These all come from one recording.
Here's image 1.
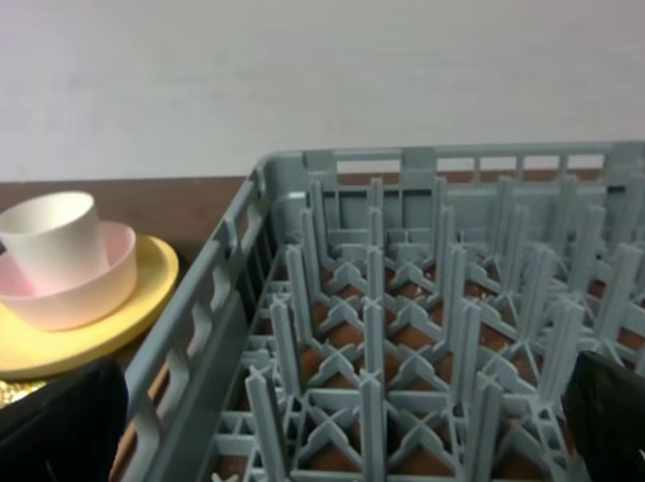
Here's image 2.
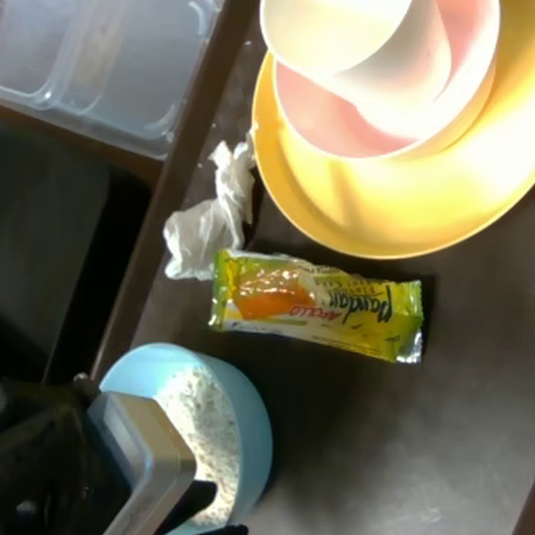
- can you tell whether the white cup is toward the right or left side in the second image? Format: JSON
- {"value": "right"}
